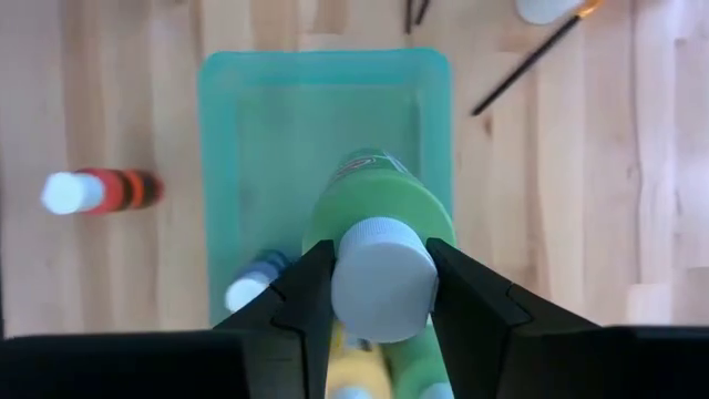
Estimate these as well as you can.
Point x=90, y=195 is ninety-two millimetres above the tabletop.
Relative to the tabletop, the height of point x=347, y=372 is one hundred thirty-seven millimetres.
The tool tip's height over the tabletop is two hundred twenty-three millimetres.
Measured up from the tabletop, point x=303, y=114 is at zero millimetres.
